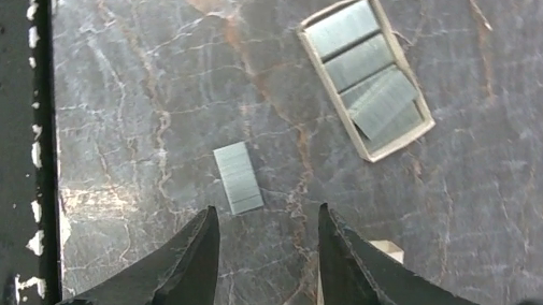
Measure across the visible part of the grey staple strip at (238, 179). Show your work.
Physical span ≈ 2.6 cm
Edge pixels: (228, 146), (248, 210)
Span in the image = √((248 − 228)² + (210 − 146)²) = 67 px
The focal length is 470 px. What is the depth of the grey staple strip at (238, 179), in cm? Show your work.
Depth = focal length × physical span / span in the image = 470 × 2.6 / 67 = 18.2 cm
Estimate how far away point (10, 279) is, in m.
0.17
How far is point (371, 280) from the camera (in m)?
0.09
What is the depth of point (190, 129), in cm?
17.5
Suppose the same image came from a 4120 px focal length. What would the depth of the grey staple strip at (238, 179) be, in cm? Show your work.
Depth = focal length × physical span / span in the image = 4120 × 2.6 / 67 = 159.9 cm
